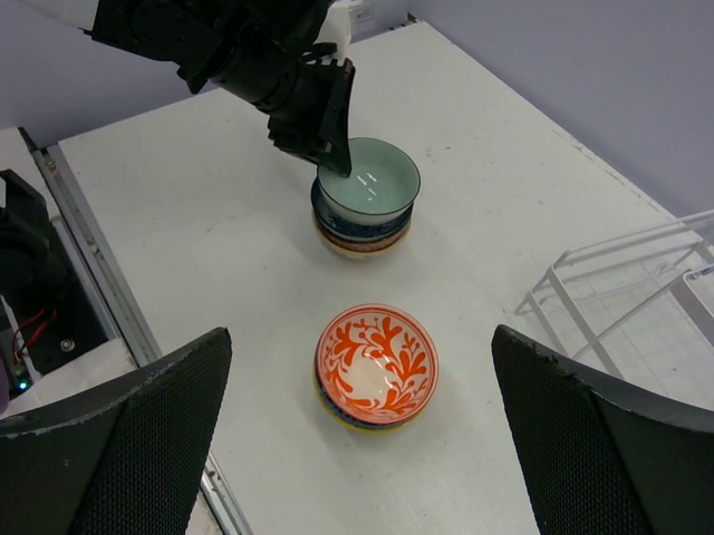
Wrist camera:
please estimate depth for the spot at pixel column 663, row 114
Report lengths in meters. 0.617m
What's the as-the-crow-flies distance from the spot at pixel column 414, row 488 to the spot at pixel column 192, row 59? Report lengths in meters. 0.417m
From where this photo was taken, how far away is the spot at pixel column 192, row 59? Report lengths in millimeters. 314mm
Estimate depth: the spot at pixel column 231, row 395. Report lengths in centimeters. 45.7cm
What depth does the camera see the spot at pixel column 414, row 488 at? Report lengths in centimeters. 42.4cm
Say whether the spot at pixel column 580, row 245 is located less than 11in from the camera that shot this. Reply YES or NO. NO
